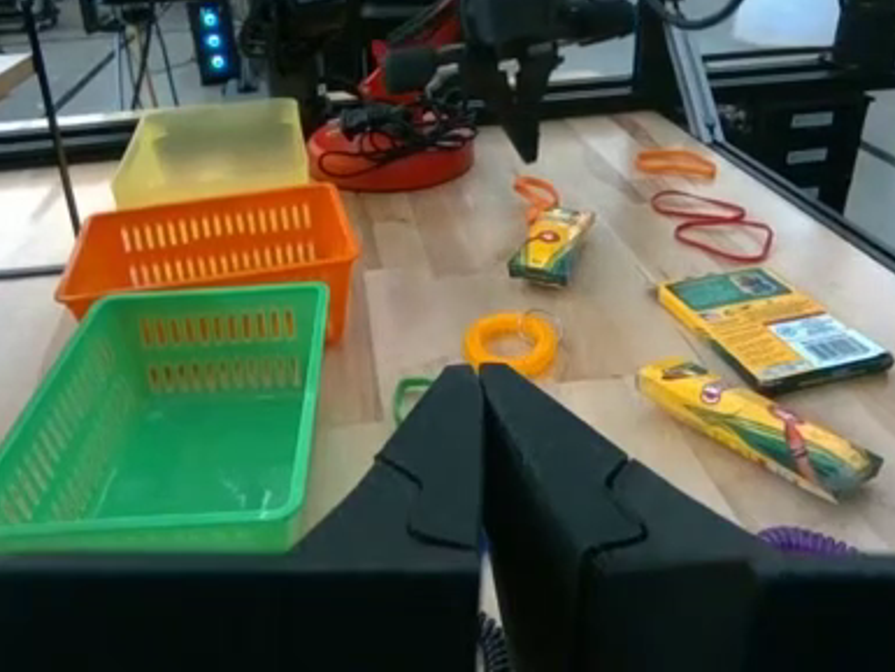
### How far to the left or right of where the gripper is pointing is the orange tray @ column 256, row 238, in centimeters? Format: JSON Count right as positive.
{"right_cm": -10.9}

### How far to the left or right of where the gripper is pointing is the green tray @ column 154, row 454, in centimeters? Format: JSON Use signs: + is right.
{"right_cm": -12.9}

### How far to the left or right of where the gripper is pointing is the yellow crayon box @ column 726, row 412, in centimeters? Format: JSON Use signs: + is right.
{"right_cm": 12.2}

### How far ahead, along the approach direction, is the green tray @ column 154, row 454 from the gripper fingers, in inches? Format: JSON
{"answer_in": 7.8}

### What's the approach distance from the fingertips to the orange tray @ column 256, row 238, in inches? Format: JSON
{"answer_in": 14.1}

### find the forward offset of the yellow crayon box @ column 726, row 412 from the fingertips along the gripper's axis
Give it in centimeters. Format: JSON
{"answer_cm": 18.0}

